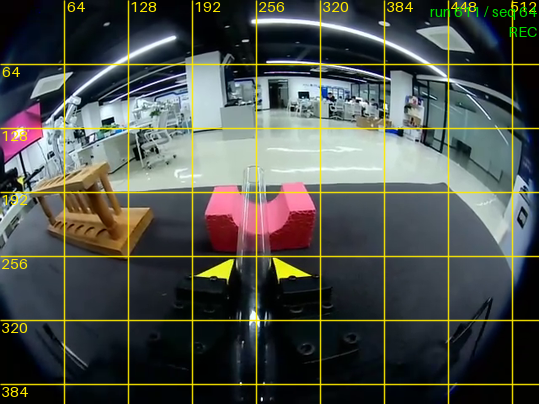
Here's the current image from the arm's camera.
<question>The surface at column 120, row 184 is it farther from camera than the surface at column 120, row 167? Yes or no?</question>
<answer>No.</answer>
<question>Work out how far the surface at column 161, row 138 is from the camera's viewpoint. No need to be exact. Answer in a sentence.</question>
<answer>The depth at the surface at column 161, row 138 is 9 feet.</answer>
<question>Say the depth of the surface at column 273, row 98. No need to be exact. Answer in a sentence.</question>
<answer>The distance between the lens and the surface at column 273, row 98 is 17 feet.</answer>
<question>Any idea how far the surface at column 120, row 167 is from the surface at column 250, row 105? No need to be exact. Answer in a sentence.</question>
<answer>The actual distance between the surface at column 120, row 167 and the surface at column 250, row 105 is close to 10 feet.</answer>
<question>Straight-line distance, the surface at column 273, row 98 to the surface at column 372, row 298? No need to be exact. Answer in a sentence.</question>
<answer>The segment joining the surface at column 273, row 98 and the surface at column 372, row 298 has a length of 19 feet.</answer>
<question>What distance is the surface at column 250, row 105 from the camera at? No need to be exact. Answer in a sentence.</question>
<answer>Seen from the camera, the surface at column 250, row 105 lies at a depth of 11 feet.</answer>
